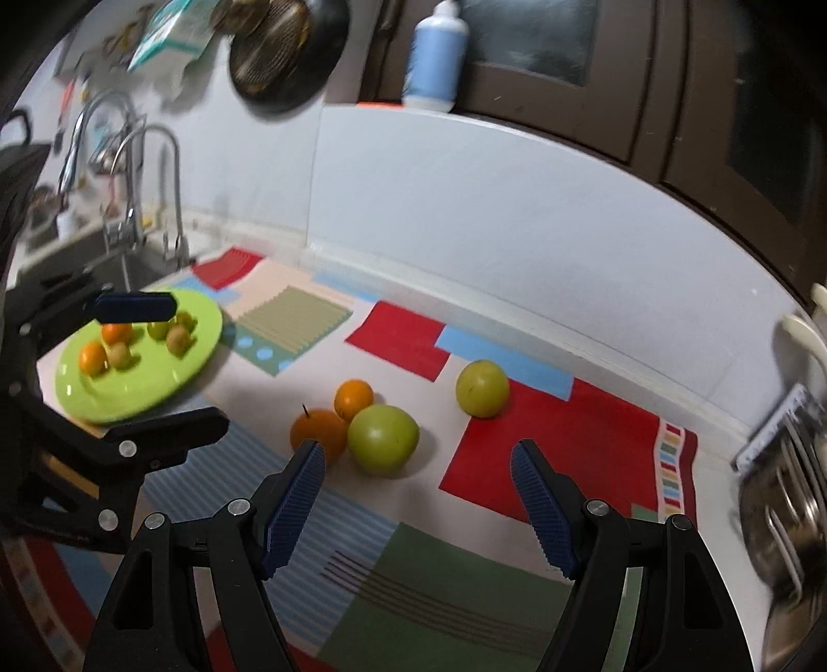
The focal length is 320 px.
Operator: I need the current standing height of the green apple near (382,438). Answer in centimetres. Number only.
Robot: 4.5
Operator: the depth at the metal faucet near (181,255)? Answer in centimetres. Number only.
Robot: 40.6
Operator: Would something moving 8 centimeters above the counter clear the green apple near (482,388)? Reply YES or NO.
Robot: YES
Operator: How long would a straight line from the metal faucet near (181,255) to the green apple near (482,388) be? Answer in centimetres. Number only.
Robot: 51.2
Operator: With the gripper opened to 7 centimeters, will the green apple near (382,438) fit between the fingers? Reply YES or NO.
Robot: YES
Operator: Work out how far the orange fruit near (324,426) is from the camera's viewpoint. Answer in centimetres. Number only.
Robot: 20.1
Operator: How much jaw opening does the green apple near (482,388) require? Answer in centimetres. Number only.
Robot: 4.7
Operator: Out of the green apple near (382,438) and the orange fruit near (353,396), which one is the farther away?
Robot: orange fruit
